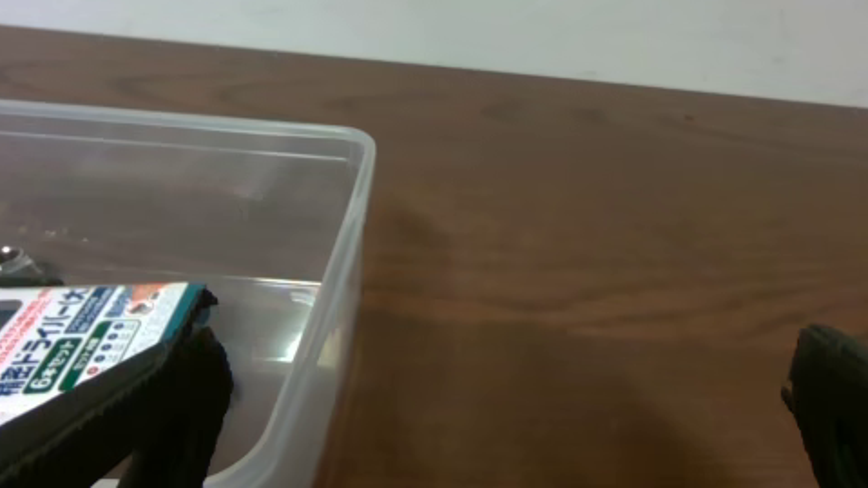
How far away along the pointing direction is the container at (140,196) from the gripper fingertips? About 19.7 cm
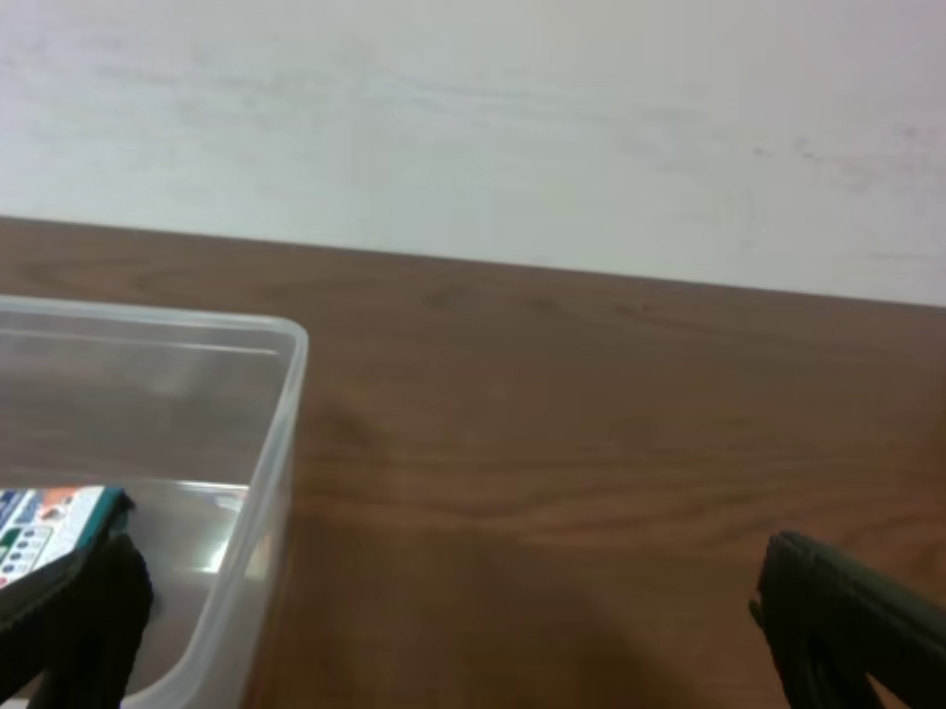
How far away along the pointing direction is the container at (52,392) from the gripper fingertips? About 19.7 cm
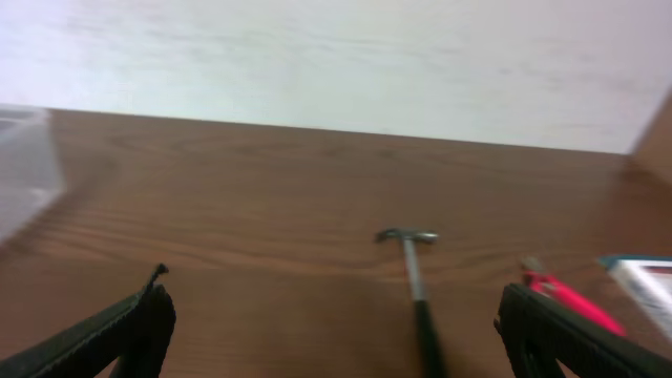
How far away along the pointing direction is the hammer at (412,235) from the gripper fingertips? About 24.8 cm
